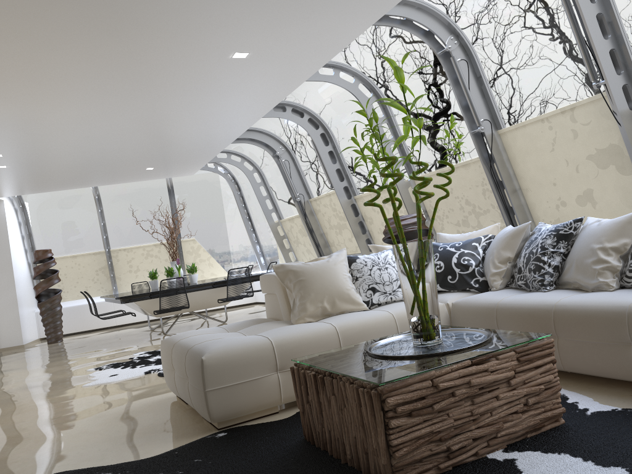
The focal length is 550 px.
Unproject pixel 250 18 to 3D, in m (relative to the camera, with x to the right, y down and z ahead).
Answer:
(-0.52, -1.76, 4.41)

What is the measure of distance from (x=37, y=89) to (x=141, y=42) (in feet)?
4.59

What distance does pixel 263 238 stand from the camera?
1262 cm

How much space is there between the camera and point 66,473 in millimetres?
2886

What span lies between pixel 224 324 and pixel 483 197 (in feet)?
16.4

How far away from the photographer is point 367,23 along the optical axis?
4.85 meters

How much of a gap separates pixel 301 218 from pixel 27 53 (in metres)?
5.89

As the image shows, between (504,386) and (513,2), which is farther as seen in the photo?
(513,2)

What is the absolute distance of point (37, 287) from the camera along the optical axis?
34.3ft

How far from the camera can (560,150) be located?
202 inches

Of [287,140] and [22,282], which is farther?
[22,282]

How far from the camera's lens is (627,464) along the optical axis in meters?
2.03

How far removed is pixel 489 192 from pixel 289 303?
2.96 m

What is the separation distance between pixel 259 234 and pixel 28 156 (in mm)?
5875

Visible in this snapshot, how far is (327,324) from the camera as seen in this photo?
366 cm

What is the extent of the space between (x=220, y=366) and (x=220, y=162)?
9.07 metres

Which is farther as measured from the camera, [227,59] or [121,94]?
[121,94]

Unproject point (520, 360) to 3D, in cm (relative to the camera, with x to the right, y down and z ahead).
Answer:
(90, 54, 241)

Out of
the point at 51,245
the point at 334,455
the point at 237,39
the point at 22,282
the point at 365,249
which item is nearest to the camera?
the point at 334,455

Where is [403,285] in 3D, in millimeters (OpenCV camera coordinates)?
(439, 242, 2731)

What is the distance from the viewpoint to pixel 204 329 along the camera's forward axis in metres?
4.35

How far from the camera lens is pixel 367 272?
13.9 feet

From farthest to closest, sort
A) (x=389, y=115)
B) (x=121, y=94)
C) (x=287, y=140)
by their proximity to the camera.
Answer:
(x=287, y=140) → (x=389, y=115) → (x=121, y=94)
